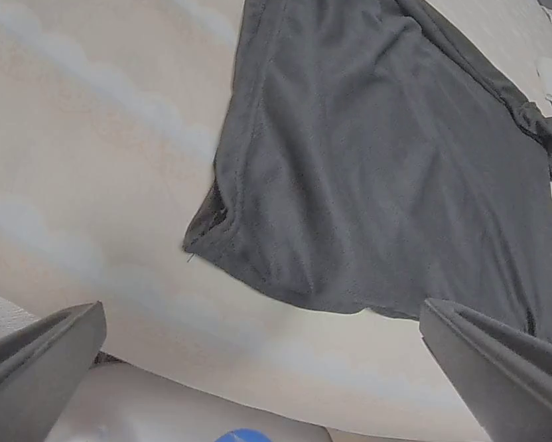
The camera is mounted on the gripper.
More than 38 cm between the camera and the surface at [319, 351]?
No
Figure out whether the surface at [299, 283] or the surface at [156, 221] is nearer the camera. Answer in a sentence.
The surface at [156, 221] is closer to the camera.
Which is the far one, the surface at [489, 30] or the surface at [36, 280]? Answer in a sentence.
The surface at [489, 30] is farther.
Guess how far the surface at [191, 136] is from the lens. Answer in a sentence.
It's roughly 16.2 cm from the lens.
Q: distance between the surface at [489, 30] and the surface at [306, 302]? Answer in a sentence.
They're about 57.3 cm apart.
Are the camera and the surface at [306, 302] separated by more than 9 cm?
Yes
